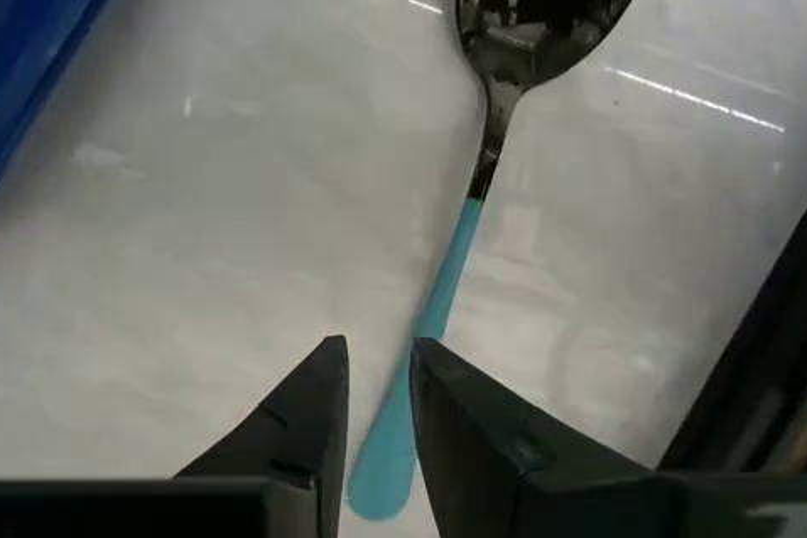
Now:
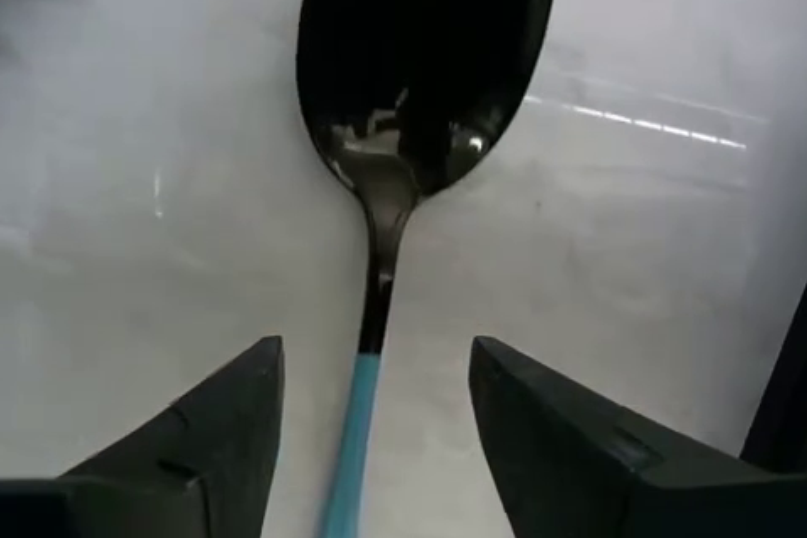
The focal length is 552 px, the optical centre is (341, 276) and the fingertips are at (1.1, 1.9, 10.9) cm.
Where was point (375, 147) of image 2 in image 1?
[514, 36]
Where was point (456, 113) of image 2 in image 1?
[580, 7]
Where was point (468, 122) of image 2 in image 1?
[588, 15]
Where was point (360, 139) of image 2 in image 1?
[503, 26]
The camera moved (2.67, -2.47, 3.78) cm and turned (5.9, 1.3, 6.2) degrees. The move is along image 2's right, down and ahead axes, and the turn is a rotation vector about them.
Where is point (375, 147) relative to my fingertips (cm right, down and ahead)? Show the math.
In image 1: (514, 36)
Lens distortion: small
With the camera's turn undone = (514, 36) rotated by (-5.9, -1.3, -6.2) degrees = (471, 86)
Disparity in x = 471 - 375 = 96 px
Pixels from centre = 471 - 341 = 130 px
Depth = (focal length * move right - pixels from centre * move ahead) / disparity = (552 * 2.67 - 130 * 3.78) / 96 = (1473.84 - 491.4) / 96 = 982.44 / 96 = 10.2 cm
Right of the camera = (x - centre x) * depth / focal length = (375 - 341) * 10.2 / 552 = 0.6 cm
Down from the camera = (y - centre y) * depth / focal length = (147 - 276) * 10.2 / 552 = -2.4 cm
From the fingertips = (right, down, depth) - fingertips = (0.6, -2.4, 10.2) - (1.1, 1.9, 10.9) = (-0.5, -4.3, -0.7) cm
Would closing now pinch that exact spot? no
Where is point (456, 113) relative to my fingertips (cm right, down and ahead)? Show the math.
In image 1: (580, 7)
Lens distortion: small
With the camera's turn undone = (580, 7) rotated by (-5.9, -1.3, -6.2) degrees = (529, 54)
Disparity in x = 529 - 456 = 73 px
Pixels from centre = 529 - 341 = 188 px
Depth = (focal length * move right - pixels from centre * move ahead) / disparity = (552 * 2.67 - 188 * 3.78) / 73 = (1473.84 - 710.64) / 73 = 763.2 / 73 = 10.5 cm
Right of the camera = (x - centre x) * depth / focal length = (456 - 341) * 10.5 / 552 = 2.2 cm
Down from the camera = (y - centre y) * depth / focal length = (113 - 276) * 10.5 / 552 = -3.1 cm
From the fingertips = (right, down, depth) - fingertips = (2.2, -3.1, 10.5) - (1.1, 1.9, 10.9) = (1.1, -5.0, -0.4) cm
Would closing now pinch that exact spot? no
